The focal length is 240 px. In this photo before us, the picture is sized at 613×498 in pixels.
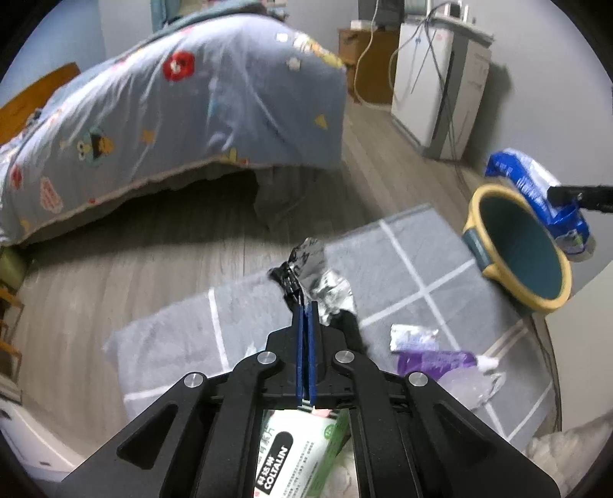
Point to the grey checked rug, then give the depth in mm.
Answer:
(413, 264), 287 mm

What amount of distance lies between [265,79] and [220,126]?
5.25 inches

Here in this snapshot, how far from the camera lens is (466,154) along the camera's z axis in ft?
2.795

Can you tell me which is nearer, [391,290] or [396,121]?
[391,290]

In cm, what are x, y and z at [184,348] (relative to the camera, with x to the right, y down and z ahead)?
(-14.3, 11.2, 23.2)

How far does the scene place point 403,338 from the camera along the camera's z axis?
8.99 inches

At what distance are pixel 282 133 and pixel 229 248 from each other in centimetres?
32.2

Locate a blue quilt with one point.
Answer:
(172, 103)

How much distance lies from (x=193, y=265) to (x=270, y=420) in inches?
19.42

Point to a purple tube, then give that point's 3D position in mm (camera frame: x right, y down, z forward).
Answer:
(433, 356), at (127, 104, 196)

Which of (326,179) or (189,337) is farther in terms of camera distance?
(326,179)

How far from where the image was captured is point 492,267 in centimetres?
24.6

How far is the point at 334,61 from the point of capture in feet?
1.189

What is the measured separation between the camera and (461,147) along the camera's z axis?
79.7 centimetres

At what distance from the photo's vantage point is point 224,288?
27.5 centimetres

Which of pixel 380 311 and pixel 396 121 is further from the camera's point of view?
pixel 396 121

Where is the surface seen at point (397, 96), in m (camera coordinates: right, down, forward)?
(0.438, -0.755, 0.894)

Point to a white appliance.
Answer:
[420,92]

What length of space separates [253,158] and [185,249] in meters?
0.332

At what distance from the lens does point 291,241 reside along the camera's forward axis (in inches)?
23.95

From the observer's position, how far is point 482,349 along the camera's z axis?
21.3 cm

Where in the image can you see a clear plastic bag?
(472, 382)
